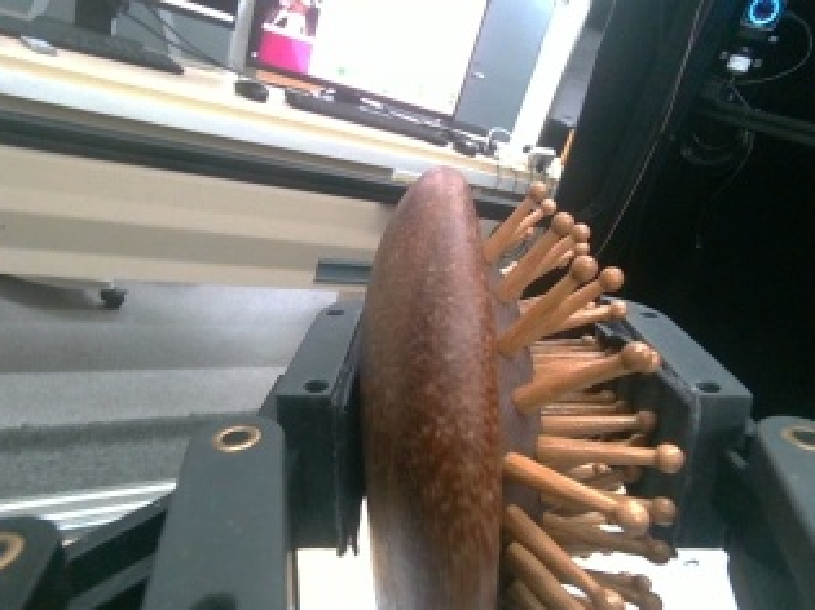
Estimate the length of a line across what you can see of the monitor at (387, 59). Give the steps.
Actual size ≈ 62.5 cm
Edges: (247, 59), (469, 59)
Size in pixels = 469 - 247 = 222 px
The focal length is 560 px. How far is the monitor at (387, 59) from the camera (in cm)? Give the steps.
Distance from the camera = focal length * actual size / size in pixels = 560 * 62.5 / 222 = 157.7 cm
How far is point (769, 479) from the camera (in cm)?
6.7
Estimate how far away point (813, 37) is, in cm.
112.7
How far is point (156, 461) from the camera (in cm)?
121.6
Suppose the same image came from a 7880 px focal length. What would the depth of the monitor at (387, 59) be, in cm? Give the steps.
Distance from the camera = focal length * actual size / size in pixels = 7880 * 62.5 / 222 = 2218.5 cm
